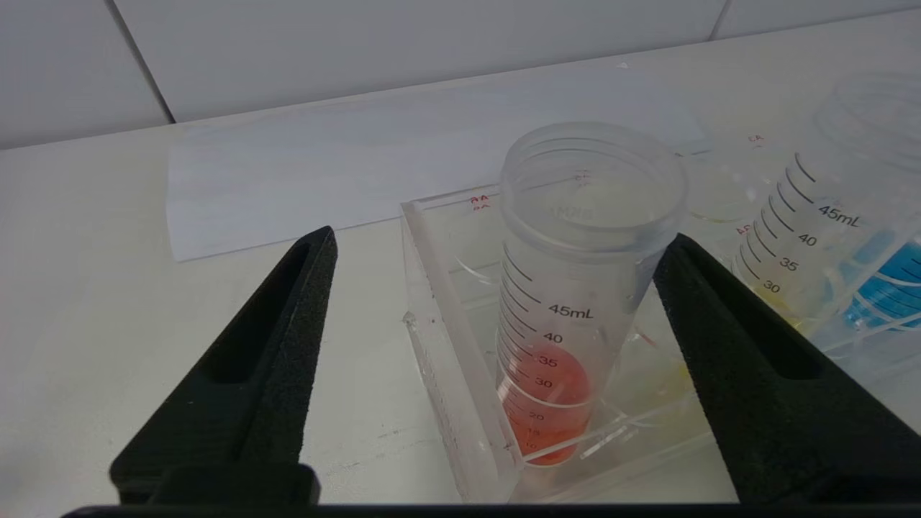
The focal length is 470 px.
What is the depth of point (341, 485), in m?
0.162
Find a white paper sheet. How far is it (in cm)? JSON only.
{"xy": [318, 166], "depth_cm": 25.8}
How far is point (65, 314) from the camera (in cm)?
19.9
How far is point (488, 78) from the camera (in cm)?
31.8
